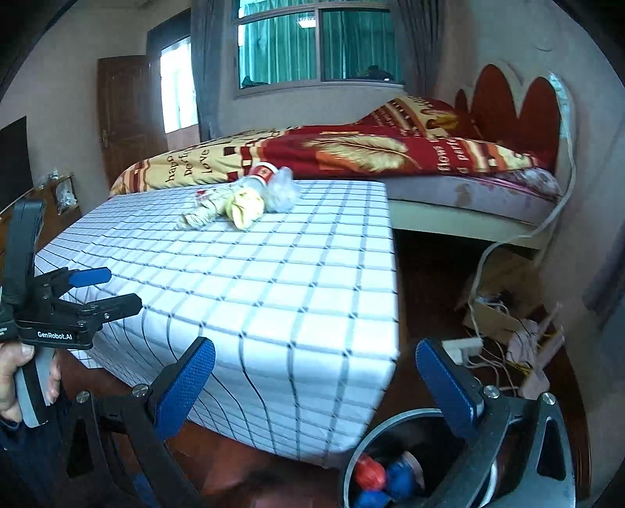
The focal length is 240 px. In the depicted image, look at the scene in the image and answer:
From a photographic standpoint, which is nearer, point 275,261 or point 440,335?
point 275,261

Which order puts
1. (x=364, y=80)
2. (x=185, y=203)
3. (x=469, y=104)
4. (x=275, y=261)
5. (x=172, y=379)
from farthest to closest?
(x=364, y=80)
(x=469, y=104)
(x=185, y=203)
(x=275, y=261)
(x=172, y=379)

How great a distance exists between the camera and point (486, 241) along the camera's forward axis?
783 millimetres

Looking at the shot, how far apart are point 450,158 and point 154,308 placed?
0.758m

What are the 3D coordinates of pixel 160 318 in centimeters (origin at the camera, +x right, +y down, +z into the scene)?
(-17.2, 5.5, 22.1)

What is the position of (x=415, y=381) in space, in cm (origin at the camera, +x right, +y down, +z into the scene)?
(27.7, 31.4, 57.6)

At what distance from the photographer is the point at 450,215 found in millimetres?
663

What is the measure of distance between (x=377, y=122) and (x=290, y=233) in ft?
4.939

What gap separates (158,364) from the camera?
25.0 cm

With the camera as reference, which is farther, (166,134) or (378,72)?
(166,134)

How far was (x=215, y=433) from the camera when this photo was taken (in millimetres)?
463

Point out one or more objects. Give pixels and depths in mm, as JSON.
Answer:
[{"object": "round bin", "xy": [365, 444], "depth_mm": 263}]

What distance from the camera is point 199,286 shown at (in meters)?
0.261

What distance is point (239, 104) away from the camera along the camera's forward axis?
1.838 metres

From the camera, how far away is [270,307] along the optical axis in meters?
0.226

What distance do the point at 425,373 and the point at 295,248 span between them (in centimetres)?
24.6

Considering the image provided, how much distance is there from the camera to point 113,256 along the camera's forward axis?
0.344 meters

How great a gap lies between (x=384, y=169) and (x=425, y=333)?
20.86 inches
